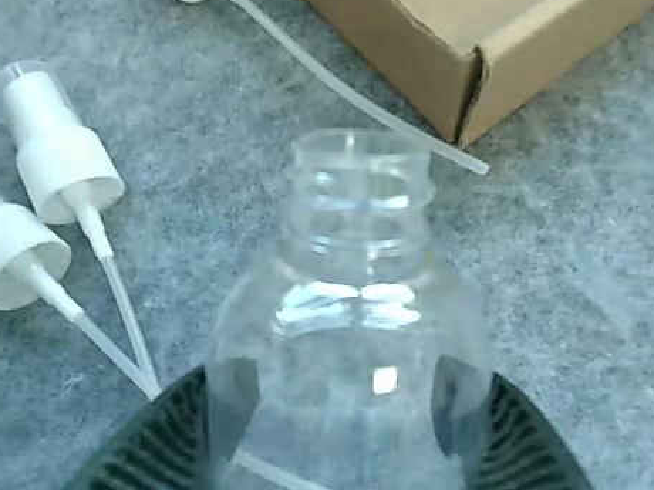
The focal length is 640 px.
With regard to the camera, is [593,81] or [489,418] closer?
[489,418]

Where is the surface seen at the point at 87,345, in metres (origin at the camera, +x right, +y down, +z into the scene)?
(-0.062, 0.026, 0.166)

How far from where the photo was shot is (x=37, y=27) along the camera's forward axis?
0.205 meters

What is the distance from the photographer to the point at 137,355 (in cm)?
16.4

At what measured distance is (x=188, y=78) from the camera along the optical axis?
19.4 cm

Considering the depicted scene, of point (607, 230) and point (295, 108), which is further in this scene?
point (295, 108)

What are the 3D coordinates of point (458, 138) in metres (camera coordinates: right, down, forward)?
(0.036, -0.029, 0.175)

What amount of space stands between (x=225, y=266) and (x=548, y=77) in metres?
0.101

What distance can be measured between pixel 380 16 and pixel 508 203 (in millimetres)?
59

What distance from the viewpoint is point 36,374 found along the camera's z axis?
0.540 feet

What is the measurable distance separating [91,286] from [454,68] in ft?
0.354

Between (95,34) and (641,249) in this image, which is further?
(95,34)

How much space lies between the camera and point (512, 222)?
16.9 cm

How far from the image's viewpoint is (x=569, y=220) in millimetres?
168

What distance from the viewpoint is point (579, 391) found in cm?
15.3

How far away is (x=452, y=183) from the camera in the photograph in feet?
0.572

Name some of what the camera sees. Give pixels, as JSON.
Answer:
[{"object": "clear topless bottle", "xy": [349, 324]}]

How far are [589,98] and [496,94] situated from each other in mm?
40
